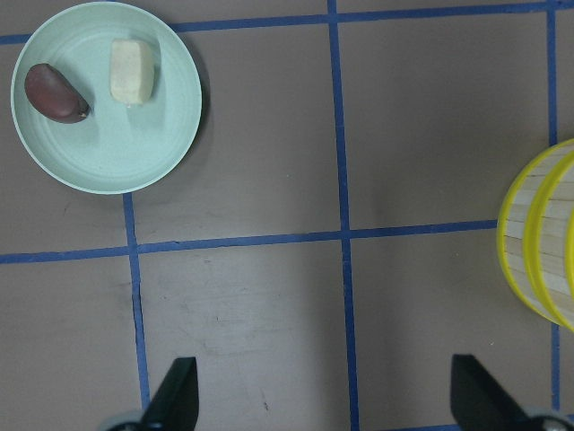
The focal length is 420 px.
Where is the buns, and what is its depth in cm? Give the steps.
Position in the image: (132, 72)
Edge pixels: (132, 39), (132, 103)
Apparent span = 103 - 39 = 64 px
Actual span ~ 6.3 cm
Depth = focal length * actual span / apparent span = 420 * 6.3 / 64 = 41.3 cm
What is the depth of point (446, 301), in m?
0.494
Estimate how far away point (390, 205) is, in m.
0.481
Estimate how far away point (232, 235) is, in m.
0.481
